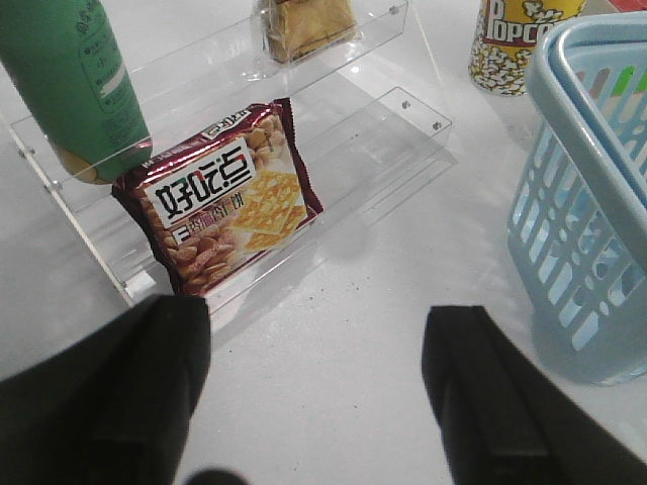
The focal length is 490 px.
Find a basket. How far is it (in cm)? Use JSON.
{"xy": [578, 214], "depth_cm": 33.1}
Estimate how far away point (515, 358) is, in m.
0.09
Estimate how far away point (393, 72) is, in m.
0.60
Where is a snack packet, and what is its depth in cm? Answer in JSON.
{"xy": [223, 197], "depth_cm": 37.0}
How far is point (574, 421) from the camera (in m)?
0.08
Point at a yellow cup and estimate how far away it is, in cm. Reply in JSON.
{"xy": [511, 25], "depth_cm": 50.5}
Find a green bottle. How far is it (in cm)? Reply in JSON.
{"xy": [59, 51], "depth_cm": 27.7}
